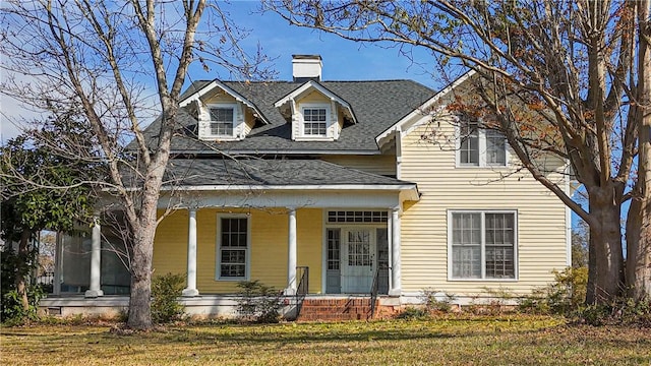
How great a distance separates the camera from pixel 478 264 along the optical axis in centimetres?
2189

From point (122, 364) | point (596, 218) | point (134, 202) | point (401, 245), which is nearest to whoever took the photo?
point (122, 364)

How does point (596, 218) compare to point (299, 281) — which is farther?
point (299, 281)

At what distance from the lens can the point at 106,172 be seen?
18.2 m

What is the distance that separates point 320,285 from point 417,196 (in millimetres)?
3870

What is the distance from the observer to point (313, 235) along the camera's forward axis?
22750mm

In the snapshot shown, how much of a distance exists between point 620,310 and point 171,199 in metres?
10.6

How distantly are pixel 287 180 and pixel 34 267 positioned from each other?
674cm

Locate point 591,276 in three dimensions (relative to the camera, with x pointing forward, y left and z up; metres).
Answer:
(13.73, -4.74, -1.66)

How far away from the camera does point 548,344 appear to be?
11.2m

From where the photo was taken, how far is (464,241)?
22031mm

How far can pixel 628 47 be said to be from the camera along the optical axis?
40.9 feet

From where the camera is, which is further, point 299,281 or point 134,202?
point 299,281

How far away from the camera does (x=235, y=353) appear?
1152 centimetres

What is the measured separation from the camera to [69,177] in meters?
18.6

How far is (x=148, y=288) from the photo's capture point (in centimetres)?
1580

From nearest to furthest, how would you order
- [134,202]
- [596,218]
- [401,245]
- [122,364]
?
[122,364]
[596,218]
[134,202]
[401,245]

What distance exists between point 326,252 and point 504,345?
11587mm

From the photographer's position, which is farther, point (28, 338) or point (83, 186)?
point (83, 186)

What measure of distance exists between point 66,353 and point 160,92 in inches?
236

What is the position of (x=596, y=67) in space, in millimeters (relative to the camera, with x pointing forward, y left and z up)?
(12070, -4248, 1809)

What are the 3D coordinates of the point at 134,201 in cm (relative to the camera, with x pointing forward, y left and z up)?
(1833, 454, -45)

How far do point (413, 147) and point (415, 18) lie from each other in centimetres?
1042
